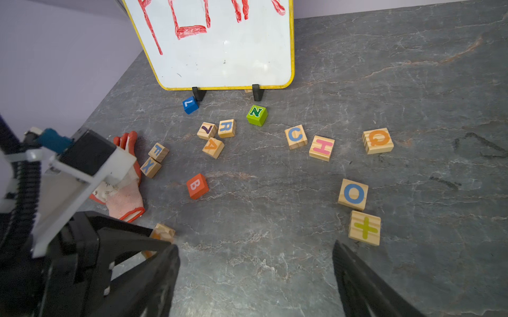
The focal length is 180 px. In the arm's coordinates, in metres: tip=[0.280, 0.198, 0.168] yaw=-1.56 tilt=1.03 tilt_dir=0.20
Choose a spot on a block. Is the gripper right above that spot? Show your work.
Block: pixel (213, 147)
Going straight down, the gripper lands at: (292, 263)
Offset right in the image ~ -0.124 m
Offset up in the image ~ 0.172 m
Image right, in the arm's axes = (cos(yaw), sin(yaw)) = (cos(-1.56), sin(-1.56)) = (0.011, -1.000)
Image up, in the arm's axes = (-sin(yaw), cos(yaw)) = (1.000, 0.011)
Move = offset right * image right + offset up * image up = -0.124 * (0.011, -1.000) + 0.172 * (1.000, 0.011) = (0.171, 0.126) m
New position = tip + move = (0.280, 0.198) + (0.171, 0.126) = (0.451, 0.324) m
Length of the move = sqrt(0.171**2 + 0.126**2) = 0.212 m
Lined up (within 0.02 m)? 0.212 >= 0.02, so no
